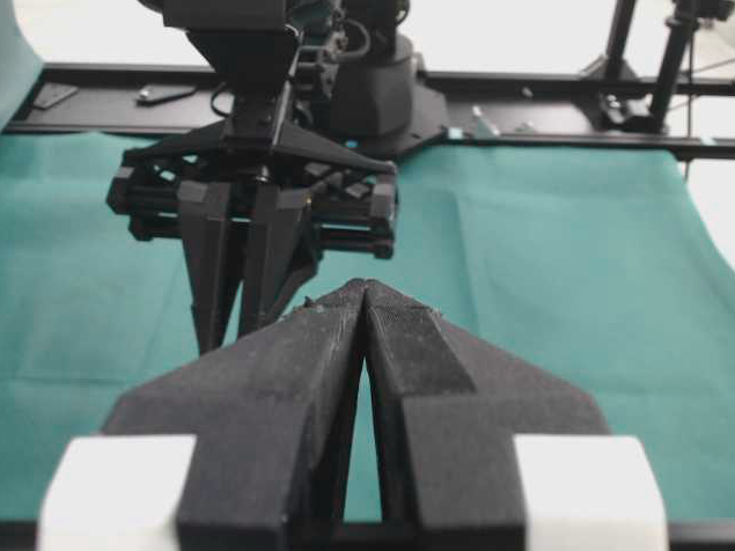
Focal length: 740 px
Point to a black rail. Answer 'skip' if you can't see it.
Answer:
(552, 114)
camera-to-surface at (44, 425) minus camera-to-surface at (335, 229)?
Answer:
0.109 m
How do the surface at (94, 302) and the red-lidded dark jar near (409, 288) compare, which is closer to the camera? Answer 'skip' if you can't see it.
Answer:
skip
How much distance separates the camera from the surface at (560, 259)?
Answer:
0.565 m
